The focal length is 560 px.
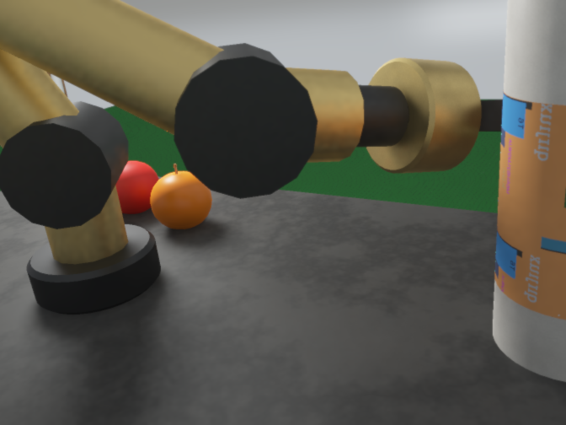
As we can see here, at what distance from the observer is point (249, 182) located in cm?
31.6

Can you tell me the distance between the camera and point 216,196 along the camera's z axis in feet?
2.149

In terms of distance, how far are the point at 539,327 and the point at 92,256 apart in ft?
1.052

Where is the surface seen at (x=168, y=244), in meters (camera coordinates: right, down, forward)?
(-0.111, 0.032, 0.540)

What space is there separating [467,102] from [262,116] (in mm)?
157

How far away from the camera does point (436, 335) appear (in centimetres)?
36.2

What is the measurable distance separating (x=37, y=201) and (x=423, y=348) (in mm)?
287

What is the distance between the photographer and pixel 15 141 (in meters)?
0.386

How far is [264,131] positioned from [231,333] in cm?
15.5

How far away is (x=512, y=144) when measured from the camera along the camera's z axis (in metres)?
0.293

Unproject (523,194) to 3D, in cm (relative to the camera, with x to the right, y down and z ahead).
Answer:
(12.6, -1.0, 29.2)

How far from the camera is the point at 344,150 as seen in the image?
360 mm

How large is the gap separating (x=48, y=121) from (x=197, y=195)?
0.182 m

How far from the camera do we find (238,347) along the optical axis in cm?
37.2

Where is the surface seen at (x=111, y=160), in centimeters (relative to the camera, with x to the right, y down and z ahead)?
(-12.6, -3.8, 41.0)

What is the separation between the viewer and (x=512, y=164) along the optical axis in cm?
29.6

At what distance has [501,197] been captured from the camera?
1.032 ft
